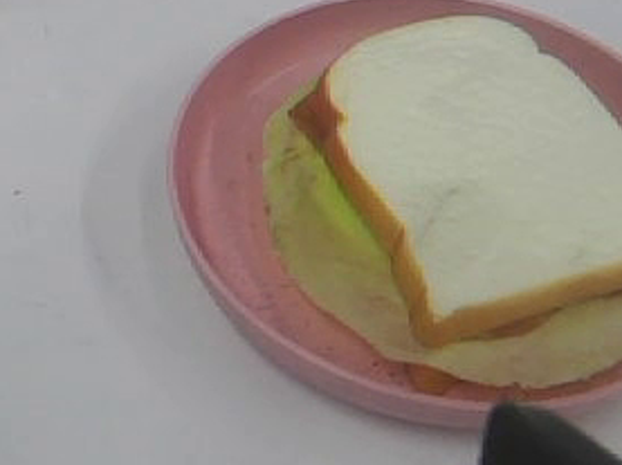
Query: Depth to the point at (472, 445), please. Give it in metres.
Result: about 0.41 m
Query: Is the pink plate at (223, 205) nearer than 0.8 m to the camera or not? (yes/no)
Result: yes
